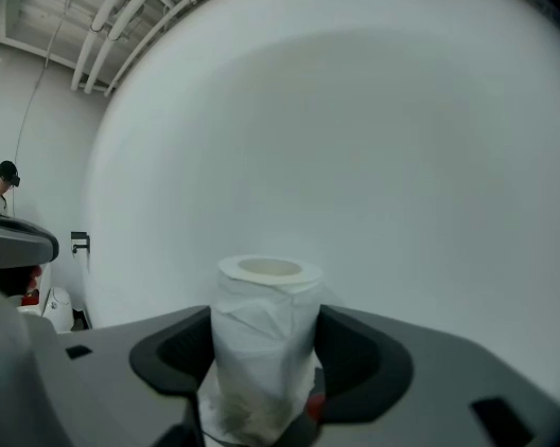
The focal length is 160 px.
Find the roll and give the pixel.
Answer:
(266, 309)

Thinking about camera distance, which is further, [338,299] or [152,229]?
[152,229]

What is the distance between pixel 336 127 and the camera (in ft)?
0.414

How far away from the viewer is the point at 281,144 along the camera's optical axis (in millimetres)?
144

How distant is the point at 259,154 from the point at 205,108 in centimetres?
14.0

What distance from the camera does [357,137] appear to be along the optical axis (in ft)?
0.392

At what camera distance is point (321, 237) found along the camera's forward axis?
12.6 centimetres

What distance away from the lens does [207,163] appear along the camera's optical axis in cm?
17.8

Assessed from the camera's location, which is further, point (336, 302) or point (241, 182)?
point (241, 182)

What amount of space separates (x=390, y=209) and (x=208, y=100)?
0.270 meters

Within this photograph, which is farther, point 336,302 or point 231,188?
point 231,188

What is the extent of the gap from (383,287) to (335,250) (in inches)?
1.84

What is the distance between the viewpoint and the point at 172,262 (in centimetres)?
19.2

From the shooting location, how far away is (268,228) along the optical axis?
0.143m

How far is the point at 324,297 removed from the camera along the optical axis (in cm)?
12.1

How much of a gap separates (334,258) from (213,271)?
0.125 meters

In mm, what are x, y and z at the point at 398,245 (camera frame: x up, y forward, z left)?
(-16, 105, -88)

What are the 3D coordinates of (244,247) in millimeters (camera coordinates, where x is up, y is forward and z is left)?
(-23, 150, 34)
